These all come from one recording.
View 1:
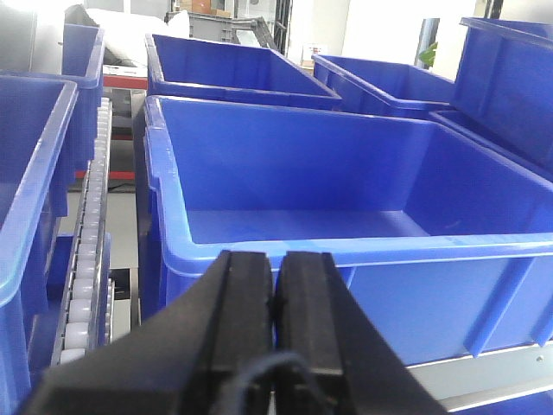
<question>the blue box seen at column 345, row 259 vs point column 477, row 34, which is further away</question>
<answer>Point column 477, row 34 is more distant.</answer>
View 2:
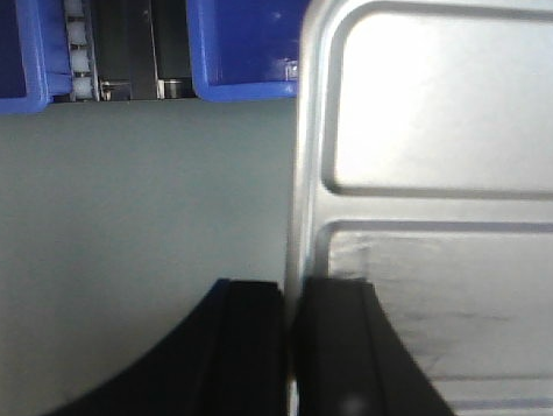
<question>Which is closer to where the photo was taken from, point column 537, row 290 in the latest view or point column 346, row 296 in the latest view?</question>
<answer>It's point column 346, row 296 in the latest view.</answer>
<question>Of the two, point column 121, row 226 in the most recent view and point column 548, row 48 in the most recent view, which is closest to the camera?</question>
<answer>Point column 548, row 48 in the most recent view, I think.</answer>
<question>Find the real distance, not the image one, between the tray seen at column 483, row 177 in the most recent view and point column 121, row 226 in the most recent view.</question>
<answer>33.9 inches or so.</answer>
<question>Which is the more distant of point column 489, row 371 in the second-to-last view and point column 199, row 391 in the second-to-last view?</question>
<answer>Point column 489, row 371 in the second-to-last view, by depth.</answer>
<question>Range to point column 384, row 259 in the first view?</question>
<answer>Roughly 13.2 inches.</answer>
